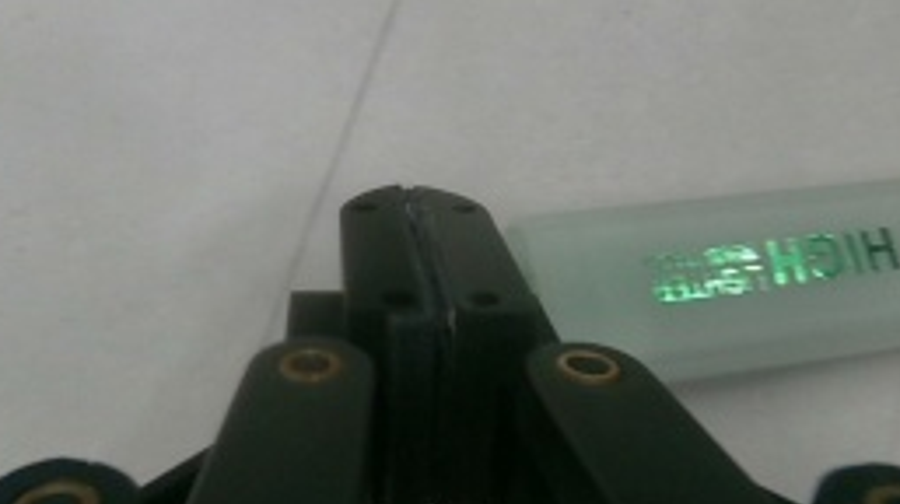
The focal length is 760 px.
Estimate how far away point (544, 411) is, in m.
0.075
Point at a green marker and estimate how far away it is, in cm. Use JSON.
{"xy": [723, 285], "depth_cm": 10.2}
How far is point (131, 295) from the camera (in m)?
0.110
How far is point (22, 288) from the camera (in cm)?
10.9
